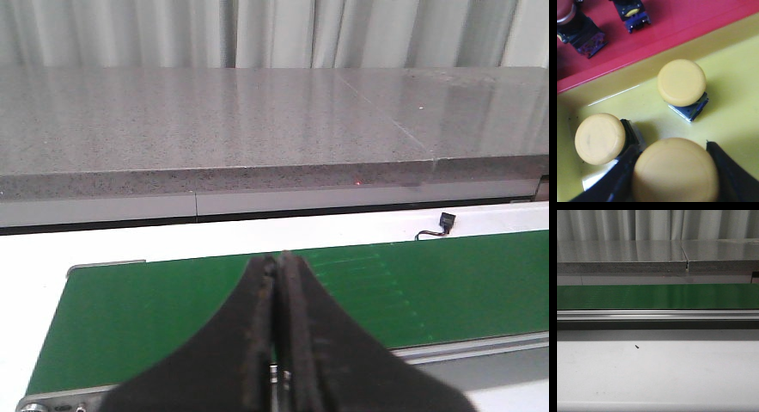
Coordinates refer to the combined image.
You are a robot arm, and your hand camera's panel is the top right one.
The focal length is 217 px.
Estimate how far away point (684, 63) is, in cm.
17.3
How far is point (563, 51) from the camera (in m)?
0.28
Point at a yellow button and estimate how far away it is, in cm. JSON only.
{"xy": [675, 177], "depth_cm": 8.5}
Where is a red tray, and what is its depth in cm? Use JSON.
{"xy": [677, 22], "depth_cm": 26.7}
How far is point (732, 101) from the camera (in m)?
0.24
